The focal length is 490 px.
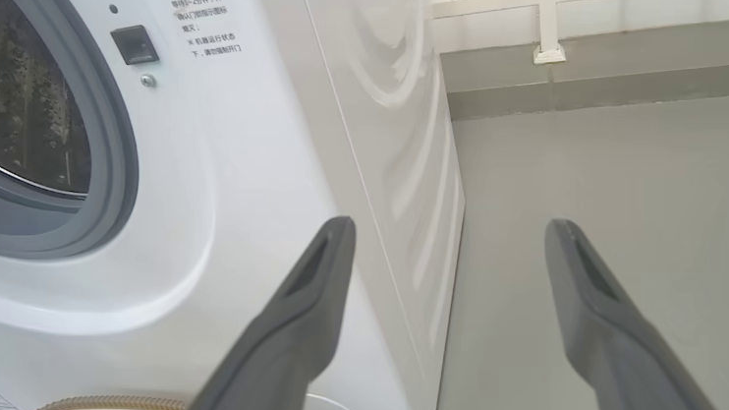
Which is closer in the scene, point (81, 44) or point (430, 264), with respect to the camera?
point (81, 44)

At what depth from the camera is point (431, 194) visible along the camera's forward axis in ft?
1.817

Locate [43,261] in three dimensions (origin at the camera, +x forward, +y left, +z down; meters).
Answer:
(0.450, 0.270, 0.046)

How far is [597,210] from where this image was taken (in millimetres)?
694

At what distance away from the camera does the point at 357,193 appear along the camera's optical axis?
0.341 m

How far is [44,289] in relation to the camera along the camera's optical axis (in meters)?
0.477

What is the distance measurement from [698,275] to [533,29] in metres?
0.636

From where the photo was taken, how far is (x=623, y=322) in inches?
2.86

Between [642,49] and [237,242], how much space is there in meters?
0.943

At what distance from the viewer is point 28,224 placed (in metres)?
0.449

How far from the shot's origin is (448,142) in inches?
26.41

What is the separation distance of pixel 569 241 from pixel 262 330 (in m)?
0.058

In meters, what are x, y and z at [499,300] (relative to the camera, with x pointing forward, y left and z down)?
(0.623, -0.175, 0.125)

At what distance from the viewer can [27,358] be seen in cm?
53.3

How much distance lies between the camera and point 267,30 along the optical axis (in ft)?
0.797

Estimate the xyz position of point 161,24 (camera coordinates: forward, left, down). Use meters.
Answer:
(0.252, 0.103, -0.092)

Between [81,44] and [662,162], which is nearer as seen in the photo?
[81,44]

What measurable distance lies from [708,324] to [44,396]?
737 mm

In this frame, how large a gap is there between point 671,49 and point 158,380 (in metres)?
1.021

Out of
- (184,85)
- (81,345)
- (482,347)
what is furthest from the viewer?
(482,347)

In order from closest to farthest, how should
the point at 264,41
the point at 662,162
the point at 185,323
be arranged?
1. the point at 264,41
2. the point at 185,323
3. the point at 662,162

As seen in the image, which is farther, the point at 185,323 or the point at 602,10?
the point at 602,10

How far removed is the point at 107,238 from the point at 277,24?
252mm
